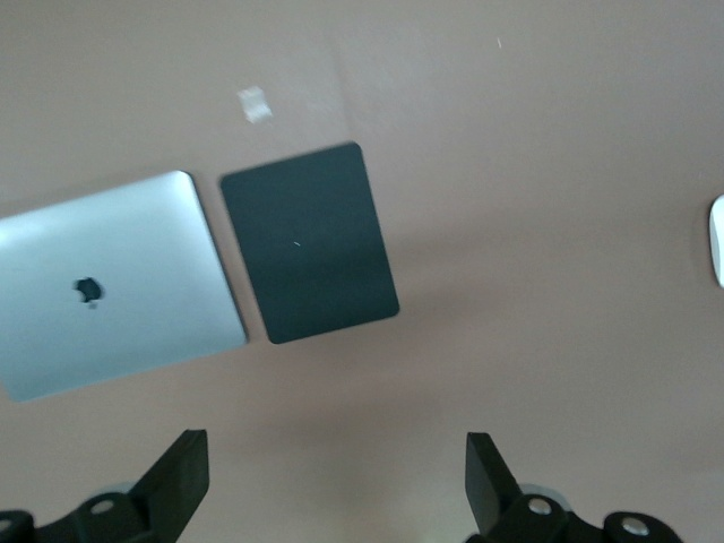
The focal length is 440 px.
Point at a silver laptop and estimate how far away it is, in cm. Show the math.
Pixel: (114, 287)
Endpoints: (78, 199), (127, 373)
Size in the image = sqrt((127 - 78)^2 + (373 - 199)^2) = 181 px
Real size ≈ 21.1 cm
Depth = focal length * real size / size in the image = 440 * 21.1 / 181 = 51.3 cm
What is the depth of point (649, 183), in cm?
49.6
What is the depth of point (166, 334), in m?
0.52
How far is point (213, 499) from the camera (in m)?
0.59
